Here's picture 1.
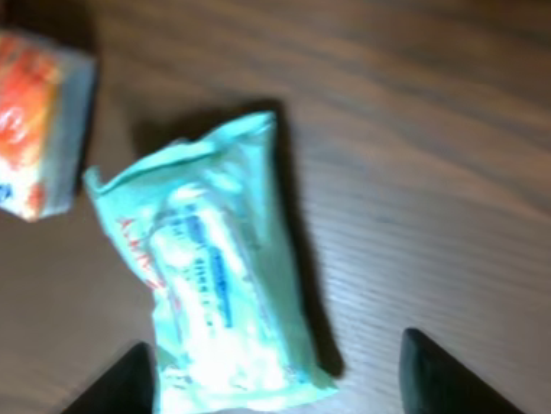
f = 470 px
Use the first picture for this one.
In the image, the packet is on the left.
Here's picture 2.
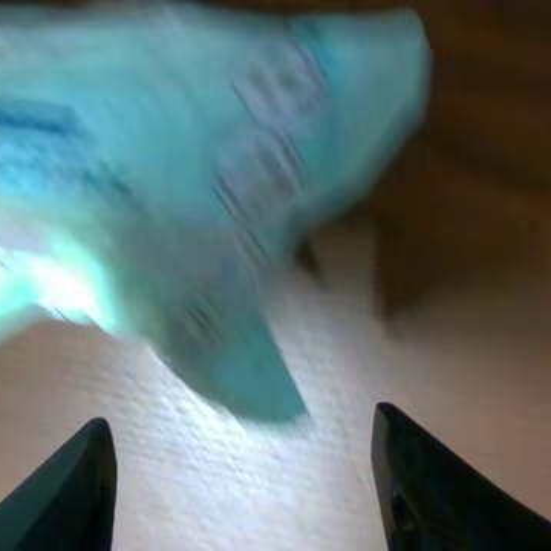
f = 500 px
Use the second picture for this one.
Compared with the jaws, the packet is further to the left in the image.
